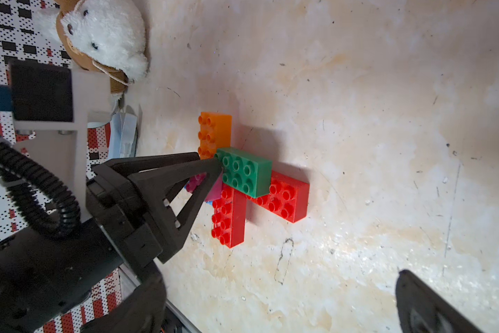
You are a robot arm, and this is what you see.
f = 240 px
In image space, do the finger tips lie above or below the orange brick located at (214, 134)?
below
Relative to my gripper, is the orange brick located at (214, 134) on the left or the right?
left
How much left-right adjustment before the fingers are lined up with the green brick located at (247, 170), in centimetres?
2.8cm left
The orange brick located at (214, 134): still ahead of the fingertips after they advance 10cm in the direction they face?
yep
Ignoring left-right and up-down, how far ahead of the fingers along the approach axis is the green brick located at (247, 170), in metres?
around 0.125m
